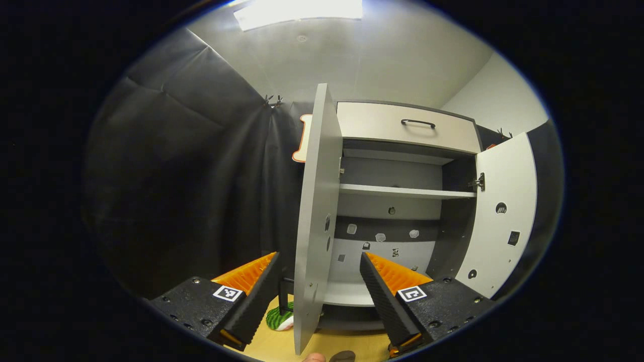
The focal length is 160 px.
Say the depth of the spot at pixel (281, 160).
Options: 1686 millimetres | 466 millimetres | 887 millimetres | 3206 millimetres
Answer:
887 millimetres
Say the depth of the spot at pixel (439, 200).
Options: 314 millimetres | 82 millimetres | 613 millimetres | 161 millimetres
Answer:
613 millimetres
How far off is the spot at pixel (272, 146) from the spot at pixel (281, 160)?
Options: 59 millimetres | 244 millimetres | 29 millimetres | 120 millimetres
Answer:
120 millimetres
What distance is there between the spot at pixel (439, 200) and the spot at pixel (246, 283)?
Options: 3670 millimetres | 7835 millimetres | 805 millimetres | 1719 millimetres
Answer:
805 millimetres
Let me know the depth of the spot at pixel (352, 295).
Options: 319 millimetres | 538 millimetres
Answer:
538 millimetres
